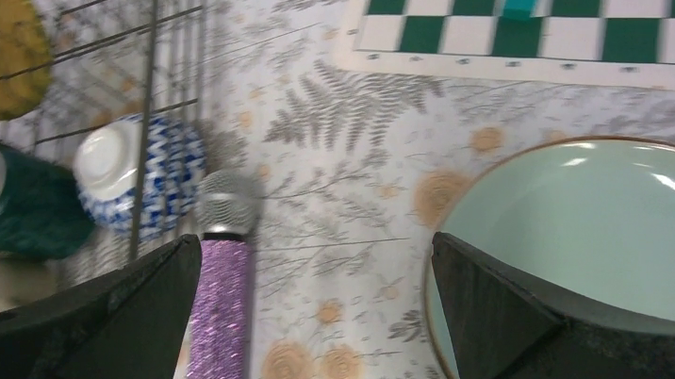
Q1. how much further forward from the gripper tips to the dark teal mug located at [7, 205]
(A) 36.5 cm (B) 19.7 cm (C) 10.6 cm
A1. C

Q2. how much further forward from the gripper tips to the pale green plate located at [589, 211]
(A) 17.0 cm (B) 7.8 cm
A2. B

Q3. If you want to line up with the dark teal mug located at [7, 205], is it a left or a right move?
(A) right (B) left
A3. B

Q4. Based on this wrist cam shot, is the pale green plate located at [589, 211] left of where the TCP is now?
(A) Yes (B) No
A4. B

